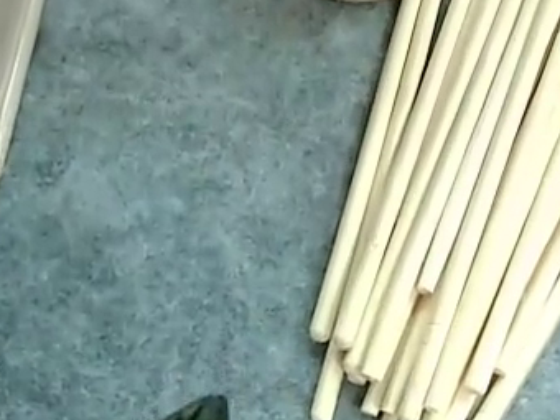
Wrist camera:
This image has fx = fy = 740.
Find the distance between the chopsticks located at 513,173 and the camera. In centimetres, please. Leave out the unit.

20.0

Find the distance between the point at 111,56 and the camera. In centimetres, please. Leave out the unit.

21.2

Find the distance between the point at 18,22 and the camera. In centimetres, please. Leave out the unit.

20.4

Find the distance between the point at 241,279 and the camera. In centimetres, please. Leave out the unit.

19.2

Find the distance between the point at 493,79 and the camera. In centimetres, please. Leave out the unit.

21.2

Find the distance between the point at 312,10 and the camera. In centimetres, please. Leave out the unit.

22.5

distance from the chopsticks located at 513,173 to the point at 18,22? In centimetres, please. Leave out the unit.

13.8

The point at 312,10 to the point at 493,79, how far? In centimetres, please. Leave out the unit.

5.7

